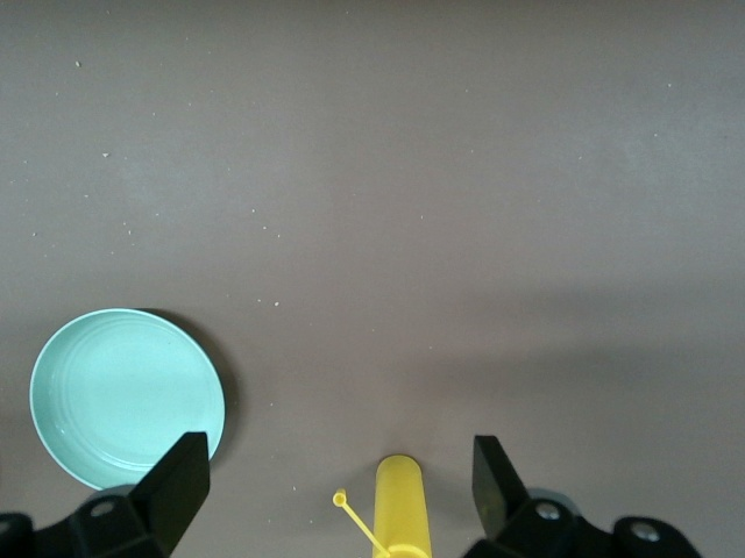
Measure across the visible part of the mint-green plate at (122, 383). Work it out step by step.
Physical span ≈ 19.4 cm
Edge pixels: (35, 425), (210, 363)
Span in pixels = √((210 - 35)² + (425 - 363)²) = 186 px
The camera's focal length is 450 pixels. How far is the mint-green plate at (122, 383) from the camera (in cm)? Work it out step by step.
Depth = focal length · physical span / span in pixels = 450 · 19.4 / 186 = 46.9 cm
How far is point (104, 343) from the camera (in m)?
0.460
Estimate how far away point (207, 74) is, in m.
0.428
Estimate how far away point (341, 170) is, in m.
0.436
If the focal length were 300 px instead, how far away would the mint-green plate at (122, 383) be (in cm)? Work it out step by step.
Depth = focal length · physical span / span in pixels = 300 · 19.4 / 186 = 31.3 cm
